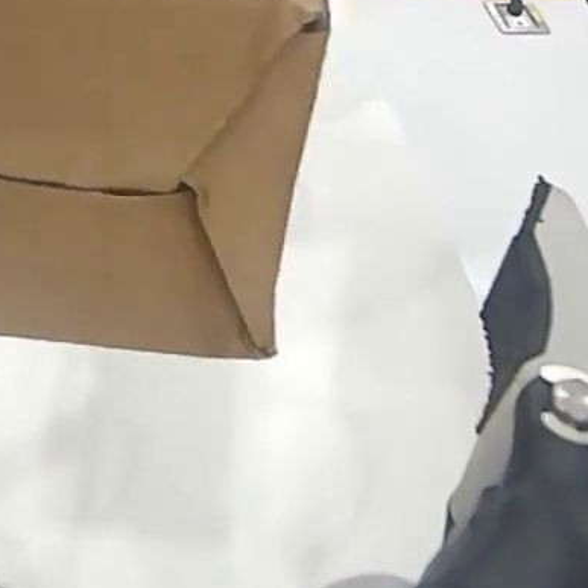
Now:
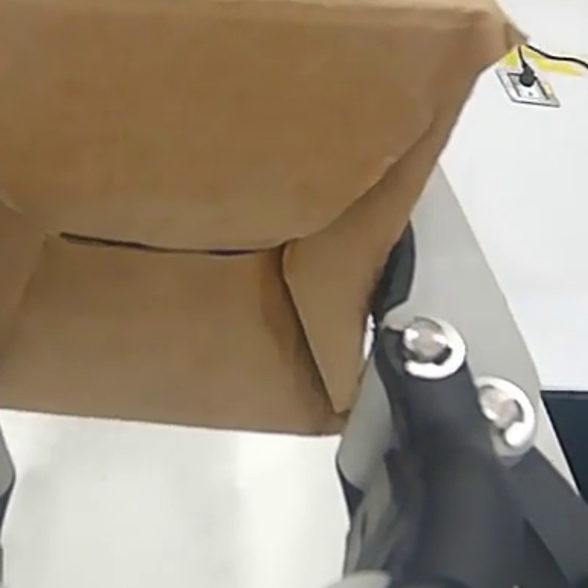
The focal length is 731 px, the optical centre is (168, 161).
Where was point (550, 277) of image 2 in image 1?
hidden
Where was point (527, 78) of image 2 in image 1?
[515, 7]
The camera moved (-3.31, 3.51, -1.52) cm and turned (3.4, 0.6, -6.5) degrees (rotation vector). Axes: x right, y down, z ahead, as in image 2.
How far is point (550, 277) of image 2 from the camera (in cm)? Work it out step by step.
In image 1: hidden, so can't triangulate
Depth ≈ 129.8 cm
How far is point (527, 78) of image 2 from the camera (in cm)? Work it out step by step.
In image 1: (515, 7)
Lens distortion: too large to triangulate
Depth ≈ 173.8 cm
